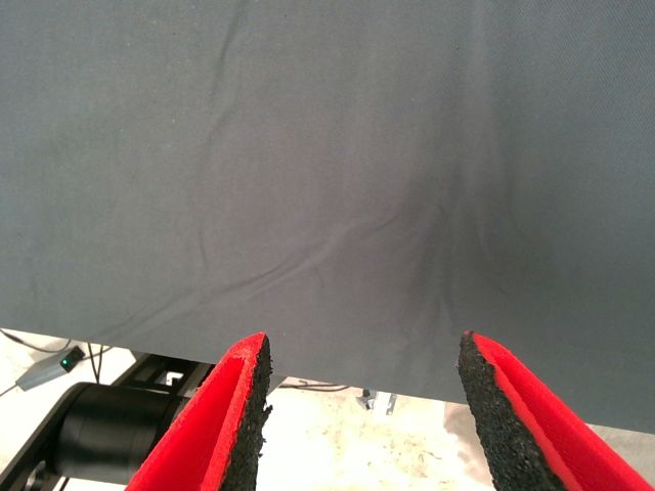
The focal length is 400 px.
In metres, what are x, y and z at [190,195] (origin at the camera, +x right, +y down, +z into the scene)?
(-0.087, -0.036, 0.246)

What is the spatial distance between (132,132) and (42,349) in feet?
5.795

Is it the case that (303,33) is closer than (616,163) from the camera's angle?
Yes

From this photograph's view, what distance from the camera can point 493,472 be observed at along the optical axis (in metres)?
0.079

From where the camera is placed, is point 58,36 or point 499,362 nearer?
point 499,362

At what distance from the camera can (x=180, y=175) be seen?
0.240 m

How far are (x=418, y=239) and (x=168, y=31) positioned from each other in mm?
185

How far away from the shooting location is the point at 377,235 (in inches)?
9.97

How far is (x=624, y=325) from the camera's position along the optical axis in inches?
10.76

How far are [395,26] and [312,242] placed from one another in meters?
0.132

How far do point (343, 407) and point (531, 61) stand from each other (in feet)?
5.500

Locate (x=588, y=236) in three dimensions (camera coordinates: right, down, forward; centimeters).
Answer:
(16.4, -1.0, 24.9)

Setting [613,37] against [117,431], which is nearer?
[613,37]

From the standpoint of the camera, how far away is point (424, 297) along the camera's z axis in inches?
10.65

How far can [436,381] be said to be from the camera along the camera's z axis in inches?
11.79

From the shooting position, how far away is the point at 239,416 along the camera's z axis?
6.9cm

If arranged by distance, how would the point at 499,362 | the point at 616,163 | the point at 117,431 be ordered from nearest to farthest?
the point at 499,362 → the point at 616,163 → the point at 117,431

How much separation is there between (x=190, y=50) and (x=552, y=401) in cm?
22.7

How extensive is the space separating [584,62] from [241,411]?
245 millimetres

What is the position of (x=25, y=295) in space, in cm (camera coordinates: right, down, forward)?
(-21.8, 3.0, 27.8)

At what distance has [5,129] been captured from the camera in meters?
0.230

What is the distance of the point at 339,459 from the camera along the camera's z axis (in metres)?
1.819

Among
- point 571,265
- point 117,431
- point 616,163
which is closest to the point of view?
point 616,163
